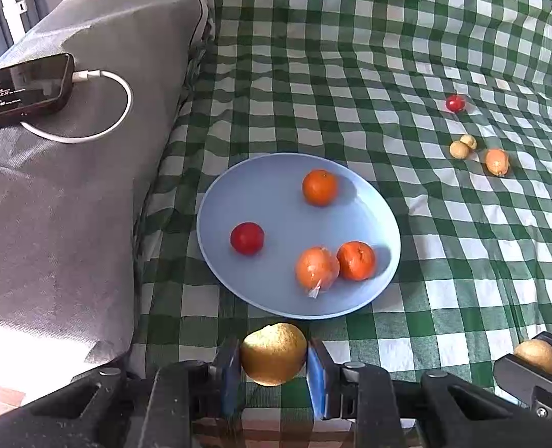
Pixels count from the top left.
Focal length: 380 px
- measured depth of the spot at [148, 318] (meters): 0.298
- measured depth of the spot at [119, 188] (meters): 0.270
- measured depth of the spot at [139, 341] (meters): 0.285
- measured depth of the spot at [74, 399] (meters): 0.074
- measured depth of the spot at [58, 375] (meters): 0.212
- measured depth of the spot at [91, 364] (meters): 0.223
